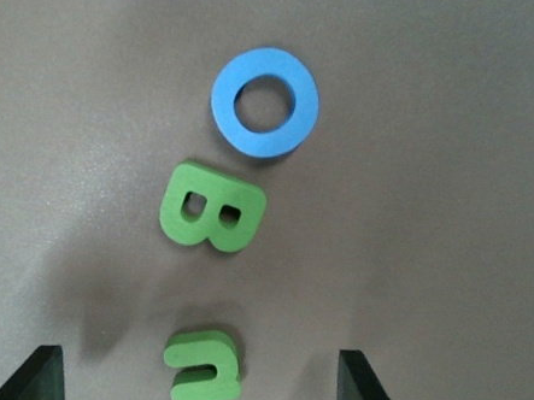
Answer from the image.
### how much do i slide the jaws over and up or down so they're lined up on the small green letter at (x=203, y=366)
right 0.1 cm, then up 0.2 cm

